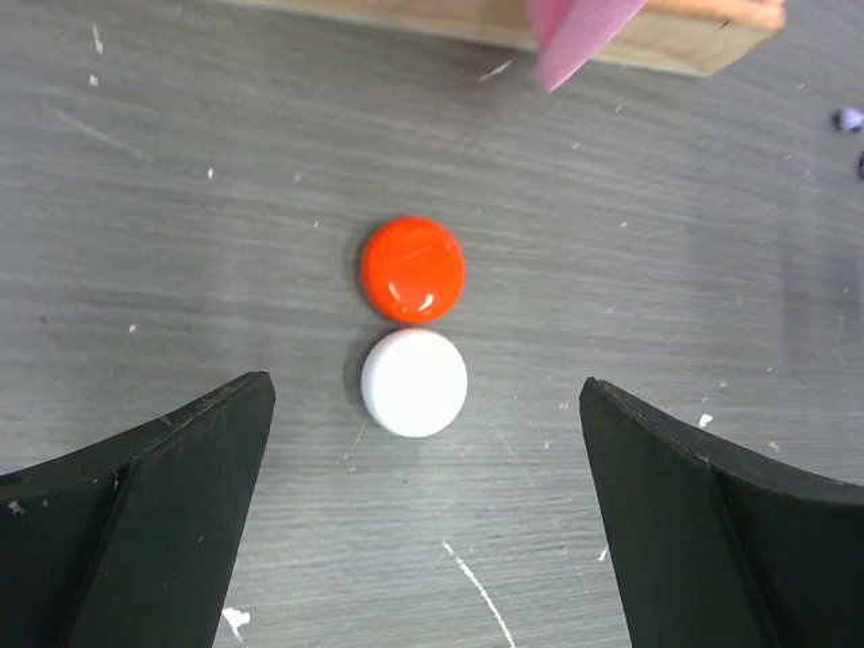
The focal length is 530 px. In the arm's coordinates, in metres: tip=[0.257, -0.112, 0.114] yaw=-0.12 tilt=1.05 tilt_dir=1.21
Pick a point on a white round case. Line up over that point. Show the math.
White round case: at (415, 381)
Where the gripper would land: (341, 387)
Gap right in the image ≈ 0.029 m
Gap up in the image ≈ 0.002 m
Image right, in the arm's axes = (cos(yaw), sin(yaw)) = (cos(-0.12), sin(-0.12)) = (0.993, -0.120)
Image up, in the arm's axes = (-sin(yaw), cos(yaw)) = (0.120, 0.993)
Move = gap right · image right + gap up · image up = 0.029 · (0.993, -0.120) + 0.002 · (0.120, 0.993) = (0.029, -0.001) m
Goal = tip + move = (0.257, -0.112) + (0.029, -0.001) = (0.286, -0.113) m
Length of the move = √(0.029² + (-0.001)²) = 0.029 m
Lined up already (within 0.02 m)? 0.029 ≥ 0.02, so no
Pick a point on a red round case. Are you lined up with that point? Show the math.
Red round case: at (412, 269)
Where the gripper would land: (341, 387)
Gap right in the image ≈ 0.026 m
Gap up in the image ≈ 0.052 m
Image right, in the arm's axes = (cos(yaw), sin(yaw)) = (cos(-0.12), sin(-0.12)) = (0.993, -0.120)
Image up, in the arm's axes = (-sin(yaw), cos(yaw)) = (0.120, 0.993)
Move = gap right · image right + gap up · image up = 0.026 · (0.993, -0.120) + 0.052 · (0.120, 0.993) = (0.032, 0.049) m
Goal = tip + move = (0.257, -0.112) + (0.032, 0.049) = (0.289, -0.063) m
Length of the move = √(0.032² + 0.049²) = 0.059 m
Lined up (within 0.02 m)? 0.059 ≥ 0.02, so no
